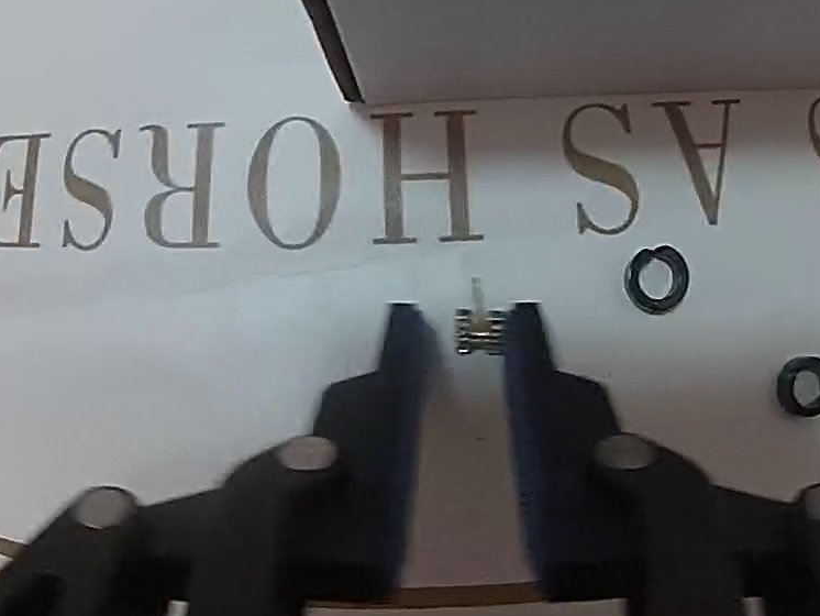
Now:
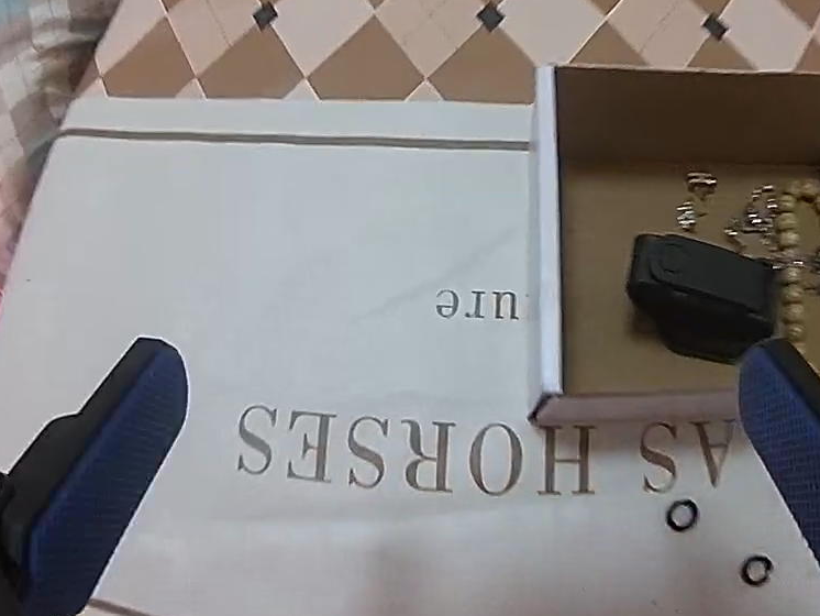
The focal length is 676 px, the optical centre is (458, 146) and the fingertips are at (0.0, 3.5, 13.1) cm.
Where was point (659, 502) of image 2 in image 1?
[610, 253]
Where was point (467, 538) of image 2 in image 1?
[243, 329]
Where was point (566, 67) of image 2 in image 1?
out of view
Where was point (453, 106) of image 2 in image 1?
out of view
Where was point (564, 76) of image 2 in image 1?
out of view
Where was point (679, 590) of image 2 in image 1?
[664, 428]
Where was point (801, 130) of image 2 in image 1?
out of view
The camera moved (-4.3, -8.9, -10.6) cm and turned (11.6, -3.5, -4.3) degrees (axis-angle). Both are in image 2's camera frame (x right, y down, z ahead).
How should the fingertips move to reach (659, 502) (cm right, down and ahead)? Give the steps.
In image 1: (610, 253)
Lens distortion: too large to triangulate
Depth ~ 23.2 cm
Right of the camera ~ 8.0 cm
Down from the camera ~ 14.0 cm
From the fingertips = (right, down, depth) - fingertips = (8.0, 14.0, 23.2) - (0.0, 3.5, 13.1) = (8.0, 10.5, 10.1) cm
Between the fingers? no
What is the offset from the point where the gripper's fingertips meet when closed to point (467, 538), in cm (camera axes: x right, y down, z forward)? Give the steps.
In image 1: (243, 329)
Lens distortion: large, but it has little effect on this depth
Corrected for the turn = (243, 329) rotated by (-11.6, 3.5, 4.3) degrees = (254, 465)
Disparity in x = 254 - 467 = -213 px
Pixels from centre = 254 - 458 = -204 px
Depth = (focal length * move right - pixels from centre * move ahead) / disparity = (676 * (-4.3) - (-204) * (-10.6)) / (-213) = (-2906.8 - 2162.4) / (-213) = -5069.2 / (-213) = 23.8 cm
Right of the camera ~ 0.4 cm
Down from the camera ~ 15.7 cm
From the fingertips = (right, down, depth) - fingertips = (0.4, 15.7, 23.8) - (0.0, 3.5, 13.1) = (0.4, 12.2, 10.7) cm
Between the fingers? no
